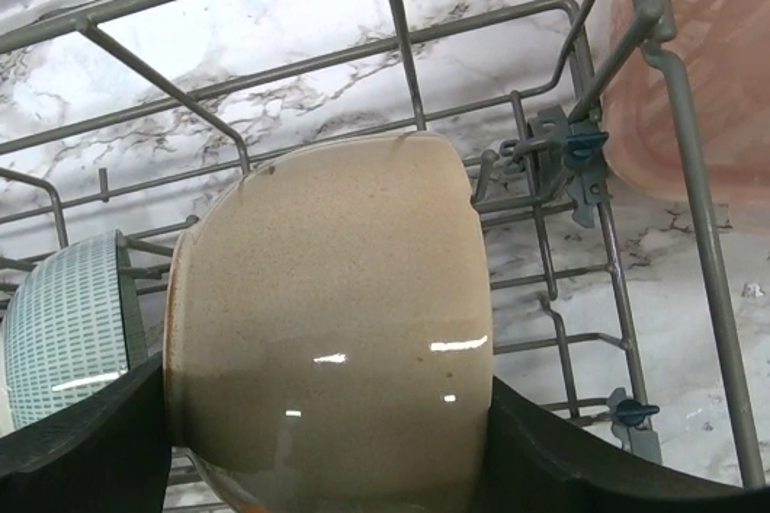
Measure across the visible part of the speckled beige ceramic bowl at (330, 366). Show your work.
True size ≈ 6.1 cm
Edges: (164, 348), (491, 348)
Size in the image = 491 − 164 = 327 px
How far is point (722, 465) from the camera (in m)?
0.275
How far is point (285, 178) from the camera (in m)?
0.108
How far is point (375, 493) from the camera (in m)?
0.100
